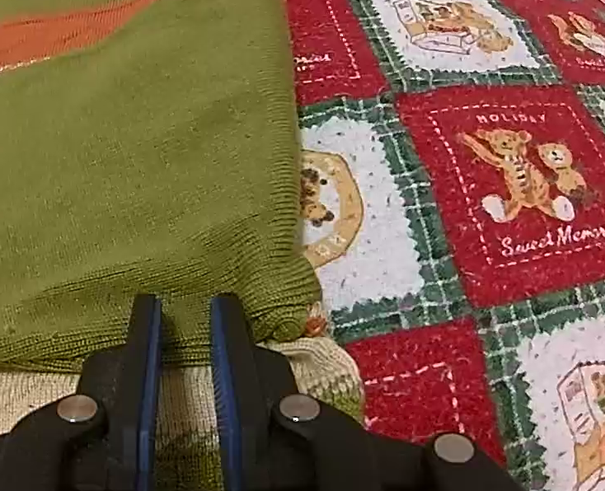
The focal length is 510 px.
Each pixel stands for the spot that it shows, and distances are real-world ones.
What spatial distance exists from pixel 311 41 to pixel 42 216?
0.134m

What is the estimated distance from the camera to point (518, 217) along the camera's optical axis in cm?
15.7

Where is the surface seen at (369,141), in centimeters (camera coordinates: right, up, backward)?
(2.4, 3.5, -17.1)

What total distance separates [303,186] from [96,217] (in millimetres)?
63

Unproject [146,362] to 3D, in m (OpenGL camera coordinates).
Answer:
(-0.028, -0.022, -0.088)

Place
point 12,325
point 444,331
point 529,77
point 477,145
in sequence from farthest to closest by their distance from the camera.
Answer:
1. point 529,77
2. point 477,145
3. point 444,331
4. point 12,325

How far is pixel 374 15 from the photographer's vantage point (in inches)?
8.76

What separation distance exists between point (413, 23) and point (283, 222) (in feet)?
0.466

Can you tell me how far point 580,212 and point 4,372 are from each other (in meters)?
0.183

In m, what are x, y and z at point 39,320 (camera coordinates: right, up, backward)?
(-0.063, -0.020, -0.112)

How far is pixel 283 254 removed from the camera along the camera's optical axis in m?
0.129

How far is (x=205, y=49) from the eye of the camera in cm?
16.9

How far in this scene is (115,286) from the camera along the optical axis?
11.9 centimetres

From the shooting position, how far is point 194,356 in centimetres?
11.5

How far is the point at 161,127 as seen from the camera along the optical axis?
0.150 meters

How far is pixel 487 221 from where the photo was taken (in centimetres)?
15.4

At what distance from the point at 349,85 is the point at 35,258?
0.129 m

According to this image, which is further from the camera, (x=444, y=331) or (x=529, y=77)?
(x=529, y=77)

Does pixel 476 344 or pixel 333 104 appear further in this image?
pixel 333 104

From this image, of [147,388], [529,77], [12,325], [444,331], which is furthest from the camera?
[529,77]

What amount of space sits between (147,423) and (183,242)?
0.197 ft

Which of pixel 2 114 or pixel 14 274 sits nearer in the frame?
pixel 14 274

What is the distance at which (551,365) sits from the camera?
0.127 m
